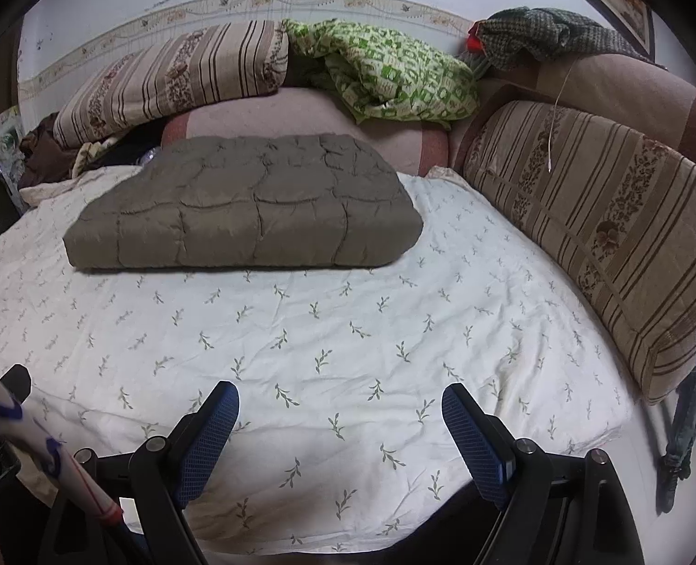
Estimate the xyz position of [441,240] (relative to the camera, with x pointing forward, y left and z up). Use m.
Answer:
(0.455, -0.155, 0.071)

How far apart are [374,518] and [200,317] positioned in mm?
261

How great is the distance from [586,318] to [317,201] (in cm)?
44.3

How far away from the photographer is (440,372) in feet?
0.841

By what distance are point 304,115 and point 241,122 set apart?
0.158m

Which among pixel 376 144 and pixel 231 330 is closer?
pixel 231 330

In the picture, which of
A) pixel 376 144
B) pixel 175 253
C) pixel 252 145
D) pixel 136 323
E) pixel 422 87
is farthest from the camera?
pixel 376 144

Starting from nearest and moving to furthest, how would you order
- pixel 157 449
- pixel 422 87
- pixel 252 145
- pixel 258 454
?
pixel 157 449 → pixel 258 454 → pixel 252 145 → pixel 422 87

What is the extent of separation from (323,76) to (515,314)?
781 millimetres

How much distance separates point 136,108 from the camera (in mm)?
509

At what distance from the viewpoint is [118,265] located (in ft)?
1.002

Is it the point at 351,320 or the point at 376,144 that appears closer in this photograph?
the point at 351,320

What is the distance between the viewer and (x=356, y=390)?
237mm

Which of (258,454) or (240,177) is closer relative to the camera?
(258,454)

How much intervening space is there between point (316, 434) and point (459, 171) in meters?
0.804

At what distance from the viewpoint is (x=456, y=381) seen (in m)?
0.249

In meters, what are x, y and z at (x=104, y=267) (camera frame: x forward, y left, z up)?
(0.303, 0.347, 0.030)

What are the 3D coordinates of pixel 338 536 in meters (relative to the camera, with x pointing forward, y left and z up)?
(0.159, 0.006, -0.197)

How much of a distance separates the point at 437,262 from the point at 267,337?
0.262 m

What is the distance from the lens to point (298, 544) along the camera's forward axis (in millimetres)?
150

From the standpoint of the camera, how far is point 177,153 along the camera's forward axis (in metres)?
0.395

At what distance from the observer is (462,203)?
1.983ft

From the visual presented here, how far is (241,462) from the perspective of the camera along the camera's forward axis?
0.175 m
